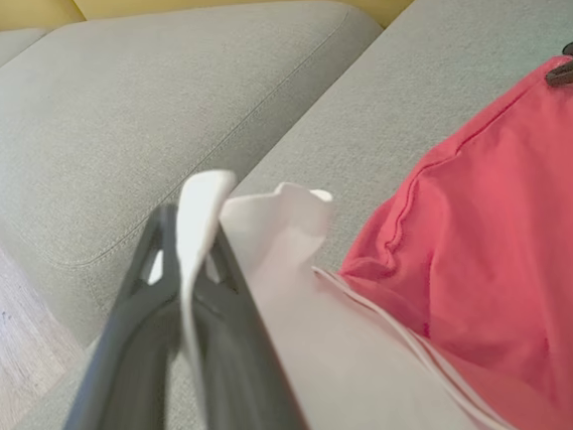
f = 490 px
How far away does the point at (135, 12) sit from the point where this was shot? Roughly is fine.
Answer: The camera is separated from the point at (135, 12) by 1150 millimeters.
Which is farther away in this picture, the point at (497, 307) or the point at (303, 148)?
Answer: Looking at the point at (497, 307) and the point at (303, 148), the one further back is the point at (303, 148).
Tell me the distance between the camera and the point at (100, 297). Roughly is fine.
Answer: The camera is separated from the point at (100, 297) by 499 millimeters.
In this picture, how far from the camera is the point at (558, 145)? Roughly is fine.
Answer: The distance between the lens and the point at (558, 145) is 306 millimeters.
Is the point at (244, 28) farther from the camera than the point at (542, 119), or is it the other way around?
Answer: For the point at (244, 28) versus the point at (542, 119), the deeper object is the point at (244, 28).
